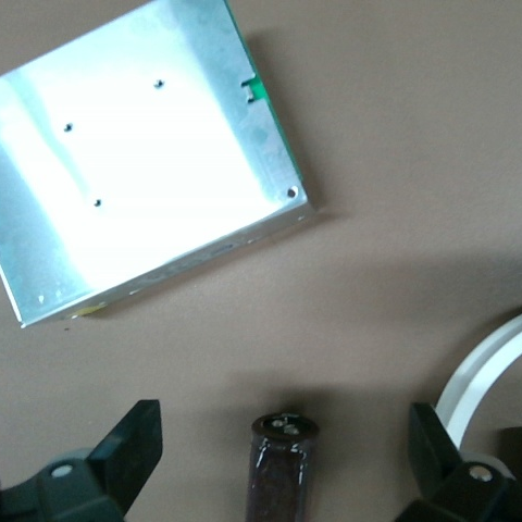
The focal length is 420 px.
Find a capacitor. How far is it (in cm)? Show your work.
Pixel: (280, 465)
Edges: (249, 465), (309, 470)
Size in pixels = √((309 − 249)² + (470 − 465)²) = 60 px
Physical size ≈ 2.6 cm
Depth = focal length × physical size ÷ size in pixels = 420 × 2.6 ÷ 60 = 18.2 cm
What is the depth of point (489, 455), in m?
0.191
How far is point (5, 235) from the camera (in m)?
0.171
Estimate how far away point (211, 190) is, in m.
0.165
